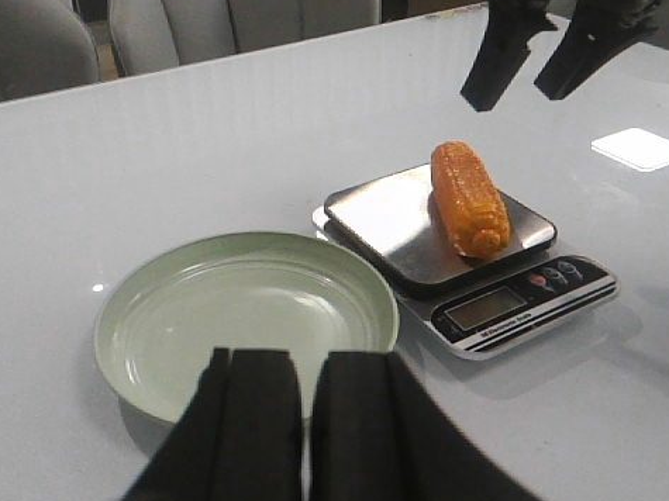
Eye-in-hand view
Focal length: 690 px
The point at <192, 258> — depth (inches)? 20.3 inches
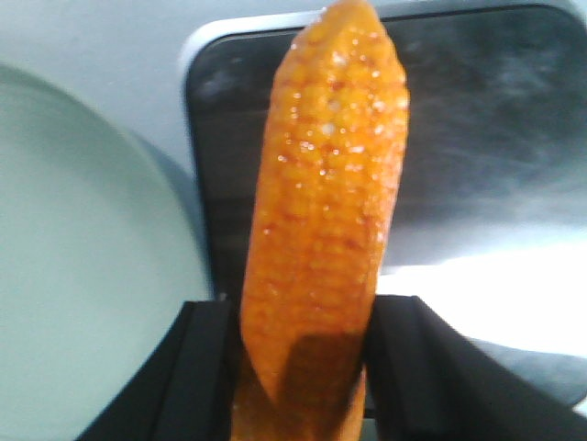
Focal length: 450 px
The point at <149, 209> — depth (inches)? 7.5 inches
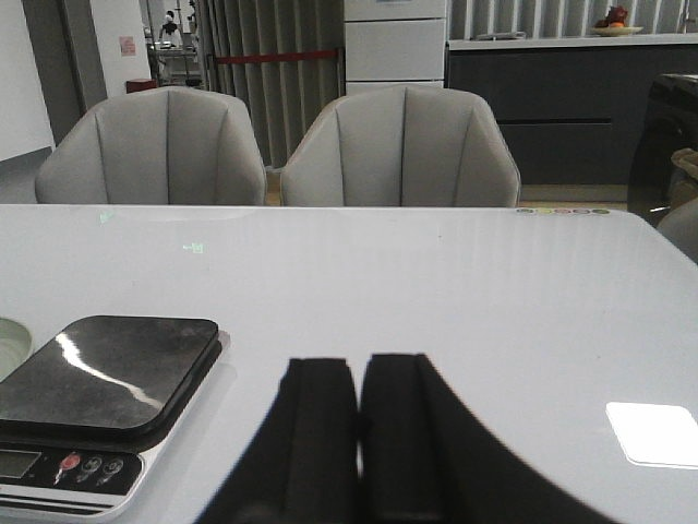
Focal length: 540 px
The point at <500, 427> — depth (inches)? 15.4 inches
